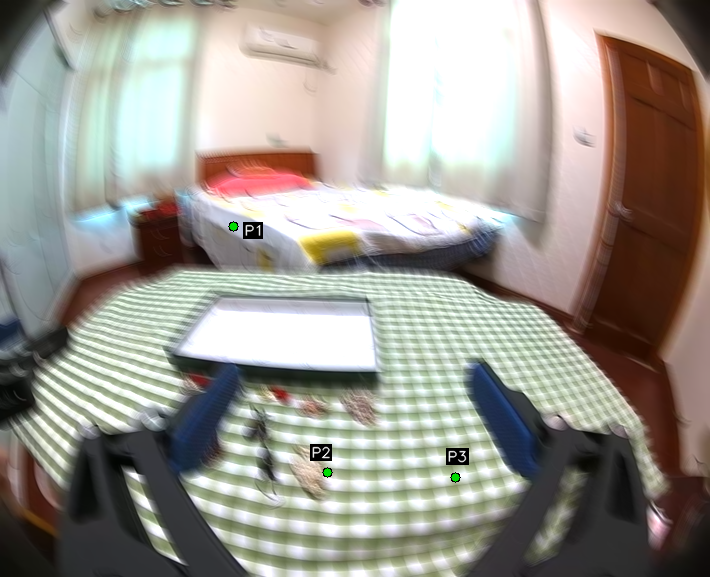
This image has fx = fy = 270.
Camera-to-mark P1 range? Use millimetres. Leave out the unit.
1200
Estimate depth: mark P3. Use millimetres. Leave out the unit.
234
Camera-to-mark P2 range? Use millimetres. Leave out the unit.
244
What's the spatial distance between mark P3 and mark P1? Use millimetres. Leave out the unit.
1292
